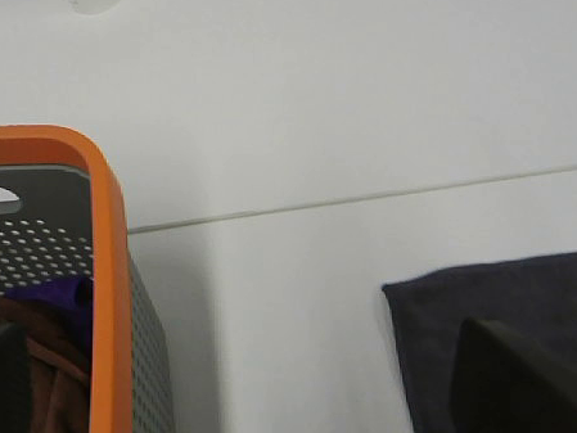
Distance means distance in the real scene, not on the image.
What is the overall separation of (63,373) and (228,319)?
0.439 feet

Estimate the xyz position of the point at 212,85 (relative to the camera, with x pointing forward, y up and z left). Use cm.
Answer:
(61.7, 12.9, 7.5)

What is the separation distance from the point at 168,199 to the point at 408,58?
0.27 meters

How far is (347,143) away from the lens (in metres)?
0.56

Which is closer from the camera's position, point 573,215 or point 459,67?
point 573,215

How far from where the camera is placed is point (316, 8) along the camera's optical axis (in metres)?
0.67

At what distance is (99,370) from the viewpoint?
0.25 m

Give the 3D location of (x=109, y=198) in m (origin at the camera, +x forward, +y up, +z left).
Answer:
(0.306, 0.009, 0.088)

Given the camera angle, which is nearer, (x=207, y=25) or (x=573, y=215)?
(x=573, y=215)

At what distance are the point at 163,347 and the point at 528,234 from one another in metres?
0.28

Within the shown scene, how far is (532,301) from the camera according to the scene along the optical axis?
18.23 inches

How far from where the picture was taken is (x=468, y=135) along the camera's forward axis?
552mm

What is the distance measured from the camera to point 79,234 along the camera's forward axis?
1.303 ft

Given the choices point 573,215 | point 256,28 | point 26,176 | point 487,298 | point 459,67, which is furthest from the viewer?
point 256,28

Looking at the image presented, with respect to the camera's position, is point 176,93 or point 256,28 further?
point 256,28

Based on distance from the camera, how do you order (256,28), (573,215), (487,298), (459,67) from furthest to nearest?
(256,28)
(459,67)
(573,215)
(487,298)

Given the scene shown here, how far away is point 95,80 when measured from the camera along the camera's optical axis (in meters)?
0.64

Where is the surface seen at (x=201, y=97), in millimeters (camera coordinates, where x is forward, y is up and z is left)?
(609, 116, 85)

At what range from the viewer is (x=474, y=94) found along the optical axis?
579mm

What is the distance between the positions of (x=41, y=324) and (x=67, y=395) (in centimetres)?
6.5

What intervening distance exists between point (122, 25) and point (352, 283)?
40.2 centimetres

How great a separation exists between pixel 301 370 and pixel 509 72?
0.34m

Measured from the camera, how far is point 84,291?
435 mm
